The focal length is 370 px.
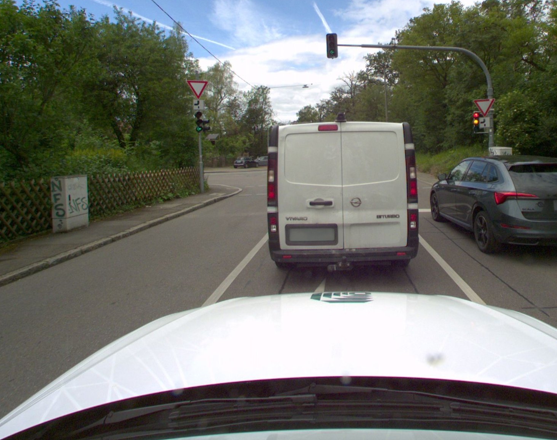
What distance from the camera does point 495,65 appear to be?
57.5 feet

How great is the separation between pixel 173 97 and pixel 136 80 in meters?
2.41

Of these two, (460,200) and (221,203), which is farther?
(221,203)

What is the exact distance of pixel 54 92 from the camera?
9.02 m

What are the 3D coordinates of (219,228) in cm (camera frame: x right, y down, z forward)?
(-122, 12, 850)

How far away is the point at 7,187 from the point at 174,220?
344cm

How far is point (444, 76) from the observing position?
28558 mm

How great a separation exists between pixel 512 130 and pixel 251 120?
5325cm

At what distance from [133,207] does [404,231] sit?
896cm

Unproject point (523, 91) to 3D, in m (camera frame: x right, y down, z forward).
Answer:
(14.34, -7.28, 18.91)

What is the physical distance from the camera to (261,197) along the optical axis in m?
14.2

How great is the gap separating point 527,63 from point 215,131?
154 ft

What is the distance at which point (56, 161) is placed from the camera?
10.8 m

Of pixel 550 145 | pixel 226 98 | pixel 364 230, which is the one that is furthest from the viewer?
pixel 226 98

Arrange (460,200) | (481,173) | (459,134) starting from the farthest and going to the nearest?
(459,134)
(460,200)
(481,173)

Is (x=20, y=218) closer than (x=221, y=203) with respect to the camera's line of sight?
Yes

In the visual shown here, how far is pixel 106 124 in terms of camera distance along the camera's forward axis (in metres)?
14.1

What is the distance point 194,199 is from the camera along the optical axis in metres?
13.2

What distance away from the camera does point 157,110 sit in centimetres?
1569

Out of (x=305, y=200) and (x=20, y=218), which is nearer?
(x=305, y=200)

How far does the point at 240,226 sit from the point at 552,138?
1585cm

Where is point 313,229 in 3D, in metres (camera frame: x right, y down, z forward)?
(0.43, 0.09, 4.45)

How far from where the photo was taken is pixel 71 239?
777 cm
